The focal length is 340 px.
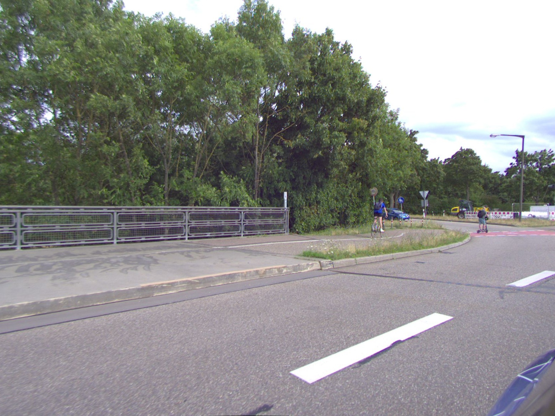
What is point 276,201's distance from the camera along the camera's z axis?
1476cm

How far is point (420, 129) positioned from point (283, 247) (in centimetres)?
5134

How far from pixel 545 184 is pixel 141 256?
71.1m

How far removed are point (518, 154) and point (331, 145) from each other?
211ft

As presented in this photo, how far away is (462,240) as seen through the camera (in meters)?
16.1

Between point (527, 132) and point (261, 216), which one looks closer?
point (261, 216)

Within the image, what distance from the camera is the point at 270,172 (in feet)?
45.5

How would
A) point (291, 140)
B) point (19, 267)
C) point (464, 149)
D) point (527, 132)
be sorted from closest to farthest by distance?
point (19, 267) → point (291, 140) → point (527, 132) → point (464, 149)

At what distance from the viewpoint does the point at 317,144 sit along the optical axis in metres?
13.4

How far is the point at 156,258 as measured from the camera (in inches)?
285

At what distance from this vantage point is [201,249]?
866 cm

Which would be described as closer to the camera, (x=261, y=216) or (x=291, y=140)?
(x=291, y=140)

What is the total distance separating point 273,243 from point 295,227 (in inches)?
200

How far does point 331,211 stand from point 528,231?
14135 millimetres

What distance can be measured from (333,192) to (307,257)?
8.90m

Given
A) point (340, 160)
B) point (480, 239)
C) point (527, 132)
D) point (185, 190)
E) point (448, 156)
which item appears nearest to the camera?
point (185, 190)

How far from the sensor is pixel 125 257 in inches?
290

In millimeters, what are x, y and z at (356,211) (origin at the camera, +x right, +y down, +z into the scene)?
(4620, 232, 20838)

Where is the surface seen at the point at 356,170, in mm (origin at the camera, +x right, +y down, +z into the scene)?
(4560, -2106, 20315)

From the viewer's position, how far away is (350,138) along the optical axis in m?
15.1

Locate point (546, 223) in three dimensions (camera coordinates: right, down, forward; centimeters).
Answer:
(2267, 127, 3094)

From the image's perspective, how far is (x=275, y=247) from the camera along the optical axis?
31.8ft

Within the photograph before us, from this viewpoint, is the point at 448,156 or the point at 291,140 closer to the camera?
the point at 291,140
